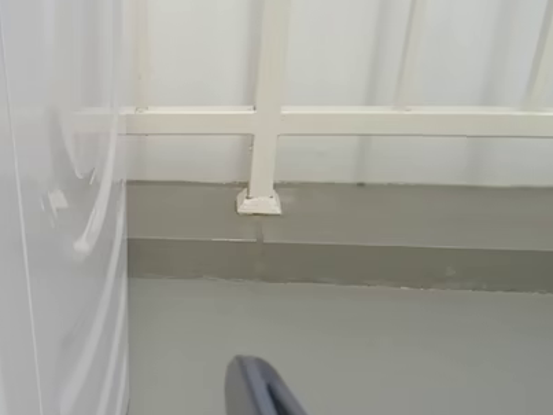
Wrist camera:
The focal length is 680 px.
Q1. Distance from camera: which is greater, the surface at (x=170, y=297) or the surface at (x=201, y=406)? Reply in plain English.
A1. Farther: the surface at (x=170, y=297)

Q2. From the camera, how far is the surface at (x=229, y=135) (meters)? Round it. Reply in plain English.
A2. Around 1.3 m.

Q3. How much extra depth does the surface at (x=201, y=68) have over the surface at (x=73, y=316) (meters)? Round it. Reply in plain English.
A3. Roughly 0.8 m.

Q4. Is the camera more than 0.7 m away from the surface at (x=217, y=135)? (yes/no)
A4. Yes

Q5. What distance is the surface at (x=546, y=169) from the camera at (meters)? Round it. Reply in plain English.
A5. Roughly 1.4 m.

